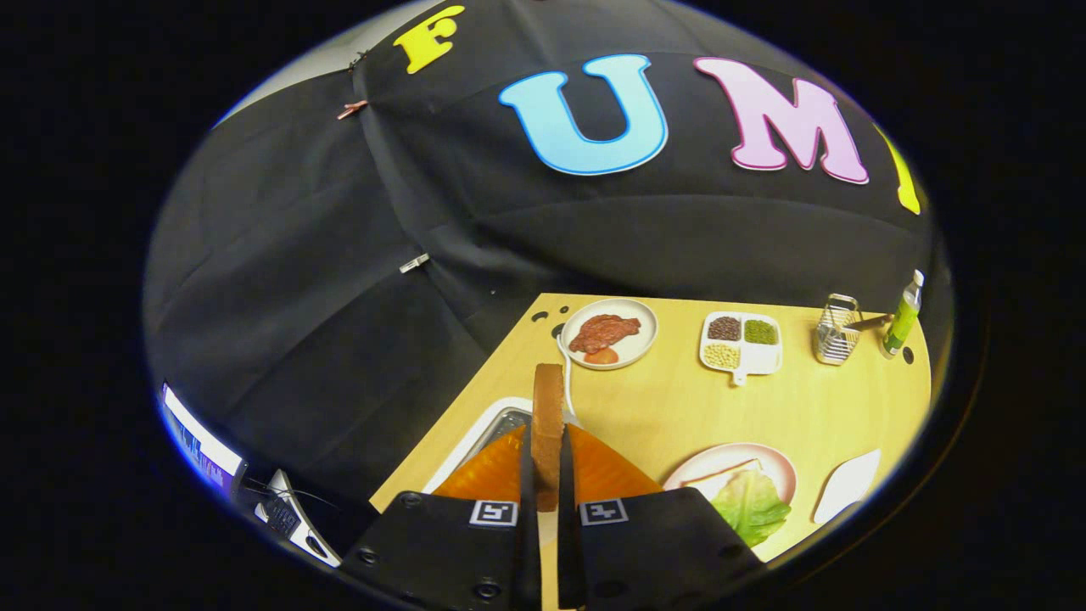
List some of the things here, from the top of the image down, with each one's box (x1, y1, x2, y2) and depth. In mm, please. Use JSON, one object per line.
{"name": "white round plate", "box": [560, 298, 658, 370], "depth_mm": 542}
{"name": "white divided dish", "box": [699, 311, 783, 386], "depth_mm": 398}
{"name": "red meat slice", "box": [569, 314, 641, 354], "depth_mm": 579}
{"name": "white bread slice", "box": [680, 458, 762, 501], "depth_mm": 255}

